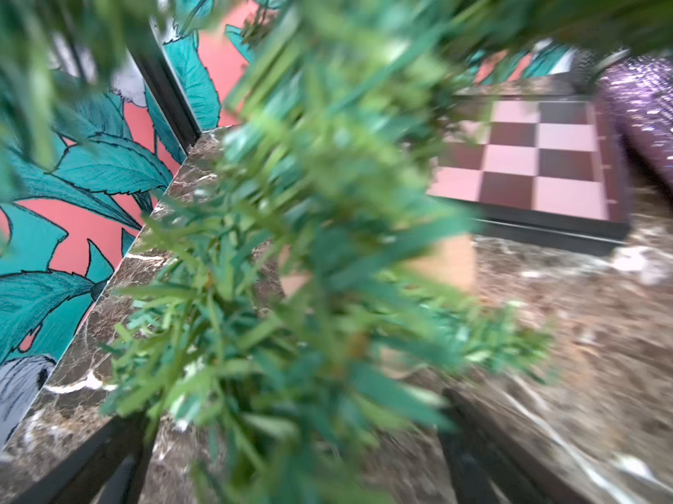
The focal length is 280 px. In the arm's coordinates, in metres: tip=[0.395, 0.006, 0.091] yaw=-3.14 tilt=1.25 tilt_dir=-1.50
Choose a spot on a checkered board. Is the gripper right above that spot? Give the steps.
Checkered board: pixel (540, 175)
Where the gripper would land: (327, 452)
Error right in the picture ≈ 0.162 m
Error up in the picture ≈ 0.135 m
Picture right, in the arm's axes = (cos(yaw), sin(yaw)) = (cos(-3.14), sin(-3.14)) = (-1.000, -0.002)
Picture up, in the arm's axes = (-sin(yaw), cos(yaw)) = (0.002, -1.000)
Move = error right × picture right + error up × picture up = 0.162 × (-1.000, -0.002) + 0.135 × (0.002, -1.000) = (-0.162, -0.135) m
Goal = tip + move = (0.395, 0.006) + (-0.162, -0.135) = (0.233, -0.129) m
Distance to move = √((-0.162)² + (-0.135)²) = 0.211 m
Lined up (within 0.02 m)? 0.211 ≥ 0.02, so no
